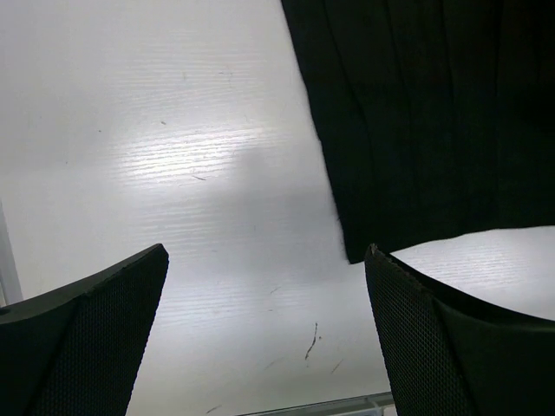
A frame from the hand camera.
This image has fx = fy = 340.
* **the spot at (427, 343) depth value:** 85 millimetres
* **range to the spot at (337, 243):** 329 millimetres
* **measured distance the spot at (463, 73) to the spot at (468, 104):** 28 millimetres
* **the spot at (404, 391) camera depth:** 100 millimetres
* **3D distance between the spot at (522, 230) and the spot at (68, 256):** 443 millimetres
* **3D distance between the spot at (427, 343) and the spot at (404, 391):** 25 millimetres
* **the spot at (463, 73) depth:** 306 millimetres
* **the spot at (468, 104) camera range:** 312 millimetres
